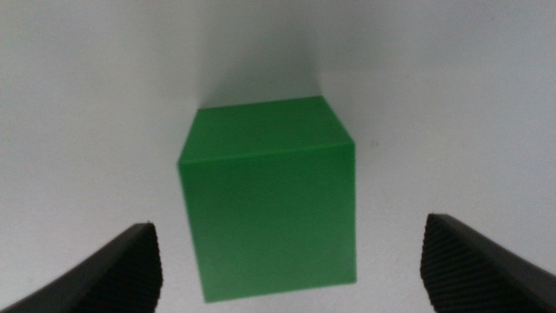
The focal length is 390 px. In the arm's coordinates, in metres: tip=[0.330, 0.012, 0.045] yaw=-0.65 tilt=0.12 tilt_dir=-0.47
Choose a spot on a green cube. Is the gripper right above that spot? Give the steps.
Green cube: pixel (270, 199)
Going straight down, the gripper lands at: (296, 264)
Offset right in the picture ≈ -0.009 m
Offset up in the picture ≈ 0.025 m
Picture right, in the arm's axes = (cos(yaw), sin(yaw)) = (cos(-0.65), sin(-0.65)) = (0.796, -0.605)
Picture up, in the arm's axes = (-sin(yaw), cos(yaw)) = (0.605, 0.796)
Move = offset right · picture right + offset up · picture up = -0.009 · (0.796, -0.605) + 0.025 · (0.605, 0.796) = (0.008, 0.025) m
Target = tip + move = (0.330, 0.012) + (0.008, 0.025) = (0.338, 0.037) m
Length of the move = √(0.008² + 0.025²) = 0.026 m
Lined up (within 0.02 m)? 0.026 ≥ 0.02, so no
